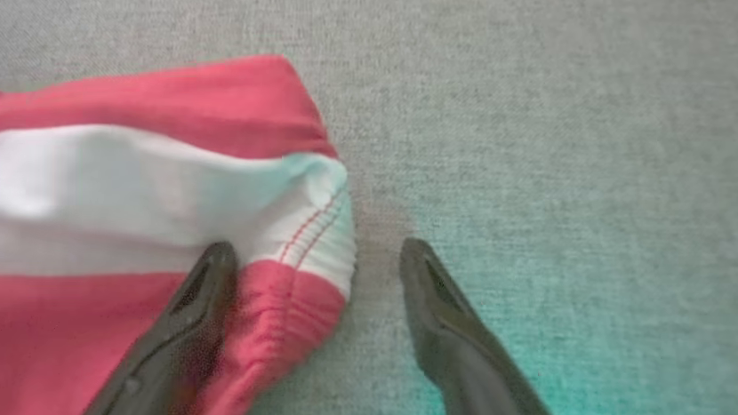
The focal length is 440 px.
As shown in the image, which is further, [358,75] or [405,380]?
[358,75]

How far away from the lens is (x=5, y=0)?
142mm

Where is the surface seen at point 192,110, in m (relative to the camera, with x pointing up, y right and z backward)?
(0.019, -0.034, -0.080)

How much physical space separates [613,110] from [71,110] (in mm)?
130

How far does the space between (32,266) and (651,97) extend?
157mm

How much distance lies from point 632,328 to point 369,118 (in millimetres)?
78

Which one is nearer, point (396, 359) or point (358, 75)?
point (396, 359)

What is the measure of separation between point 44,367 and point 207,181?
0.053m

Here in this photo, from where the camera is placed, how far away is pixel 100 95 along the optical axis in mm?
78

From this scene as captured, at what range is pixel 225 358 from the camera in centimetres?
8.2

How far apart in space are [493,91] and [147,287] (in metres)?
0.102

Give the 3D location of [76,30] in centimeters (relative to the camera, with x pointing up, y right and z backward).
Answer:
(5.9, -9.7, -13.4)

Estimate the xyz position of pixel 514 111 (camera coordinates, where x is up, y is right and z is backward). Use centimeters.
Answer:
(2.6, 3.8, -12.4)

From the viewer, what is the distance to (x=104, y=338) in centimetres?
8.5

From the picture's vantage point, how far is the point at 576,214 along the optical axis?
0.110m

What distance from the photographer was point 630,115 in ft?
0.408

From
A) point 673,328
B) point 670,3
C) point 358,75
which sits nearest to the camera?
point 673,328

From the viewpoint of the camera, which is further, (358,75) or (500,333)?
(358,75)

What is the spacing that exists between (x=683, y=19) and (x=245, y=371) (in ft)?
0.530

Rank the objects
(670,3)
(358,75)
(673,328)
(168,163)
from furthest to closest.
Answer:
(670,3)
(358,75)
(673,328)
(168,163)

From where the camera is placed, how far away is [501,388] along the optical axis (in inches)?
2.79

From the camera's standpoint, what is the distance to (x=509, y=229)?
108mm

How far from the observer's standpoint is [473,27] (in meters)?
0.138
